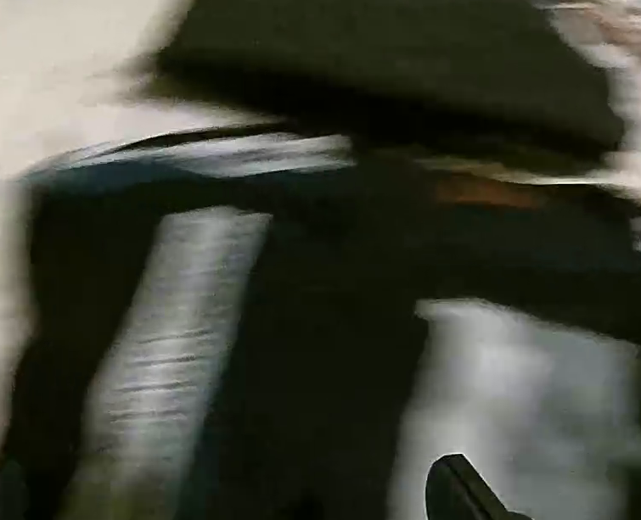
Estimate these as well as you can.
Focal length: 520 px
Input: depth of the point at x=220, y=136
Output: around 27.3 cm
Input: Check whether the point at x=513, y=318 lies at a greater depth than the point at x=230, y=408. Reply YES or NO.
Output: YES
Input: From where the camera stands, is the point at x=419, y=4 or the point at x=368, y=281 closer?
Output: the point at x=368, y=281
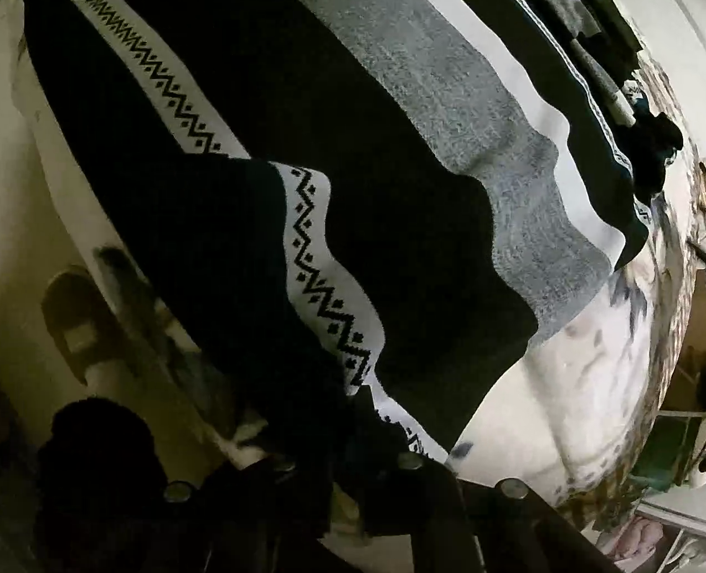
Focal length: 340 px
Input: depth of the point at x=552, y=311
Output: around 16.3 cm
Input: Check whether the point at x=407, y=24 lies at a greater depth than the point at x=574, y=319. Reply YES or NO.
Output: NO
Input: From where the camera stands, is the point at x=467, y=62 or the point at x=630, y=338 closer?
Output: the point at x=467, y=62
